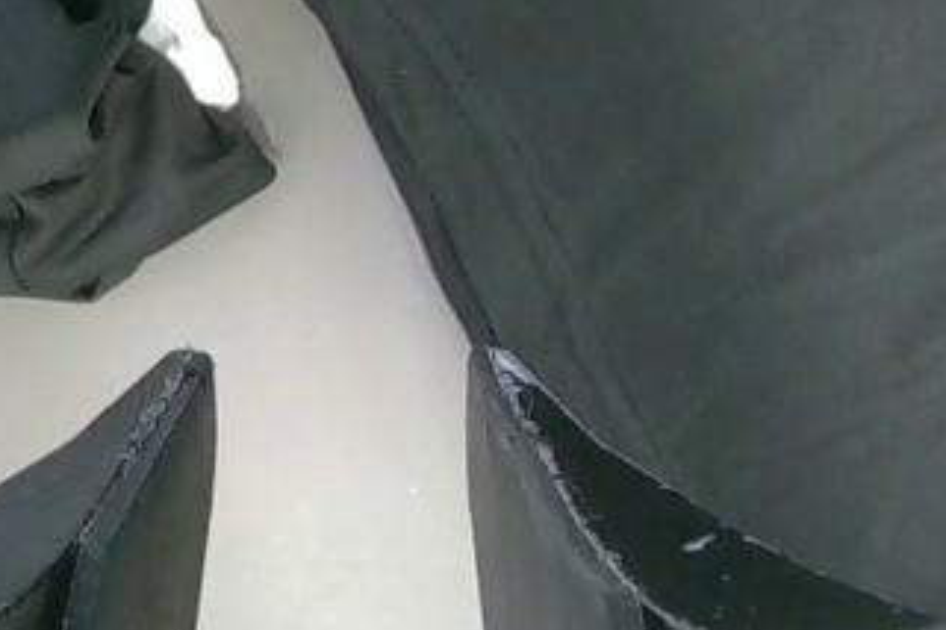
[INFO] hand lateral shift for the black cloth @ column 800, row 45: right: 93 mm
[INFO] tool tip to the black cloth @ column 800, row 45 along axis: 96 mm
